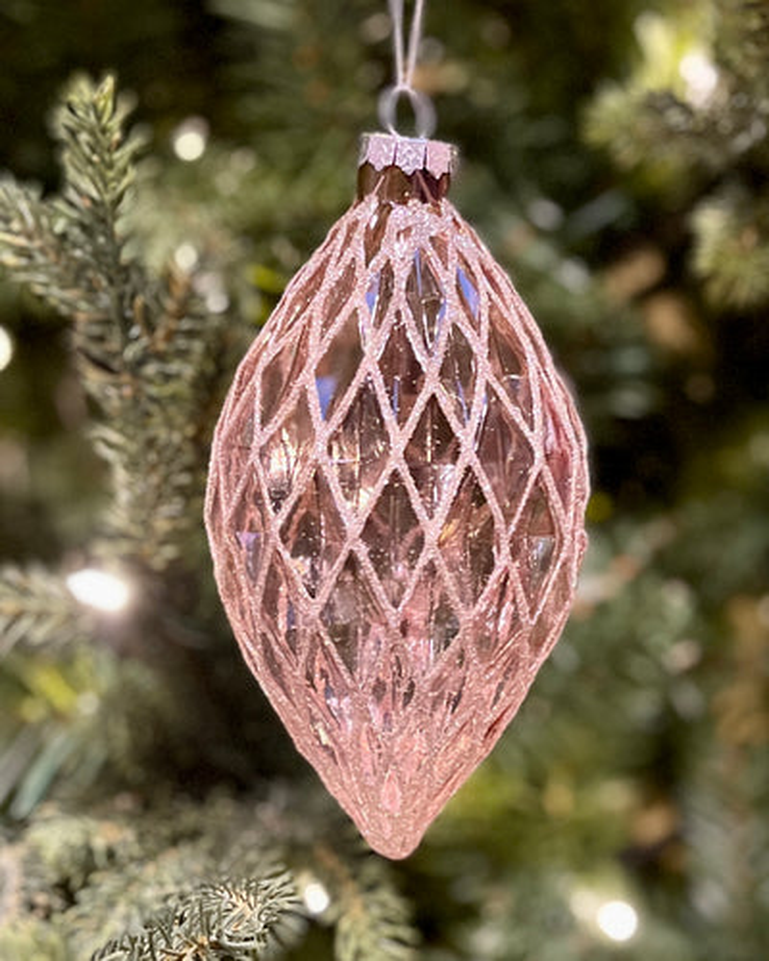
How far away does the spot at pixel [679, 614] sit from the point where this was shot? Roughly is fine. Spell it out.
forty-eight centimetres
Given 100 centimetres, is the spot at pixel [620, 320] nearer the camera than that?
yep
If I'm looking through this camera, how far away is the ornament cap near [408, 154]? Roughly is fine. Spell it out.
thirty-three centimetres
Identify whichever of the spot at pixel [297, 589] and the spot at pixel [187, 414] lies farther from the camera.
the spot at pixel [187, 414]
